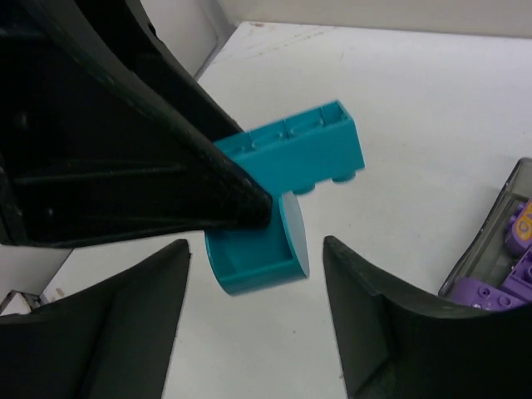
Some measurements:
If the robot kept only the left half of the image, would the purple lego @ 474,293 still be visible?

no

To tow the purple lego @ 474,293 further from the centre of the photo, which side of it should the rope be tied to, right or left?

right

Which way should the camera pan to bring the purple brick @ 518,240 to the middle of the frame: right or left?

right

